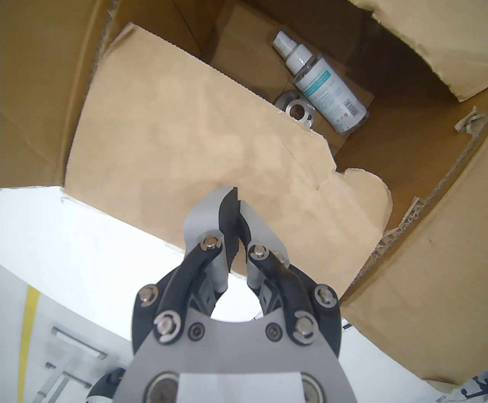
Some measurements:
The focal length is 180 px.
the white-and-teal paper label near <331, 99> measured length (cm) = 8.3
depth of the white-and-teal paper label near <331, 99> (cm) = 20.1
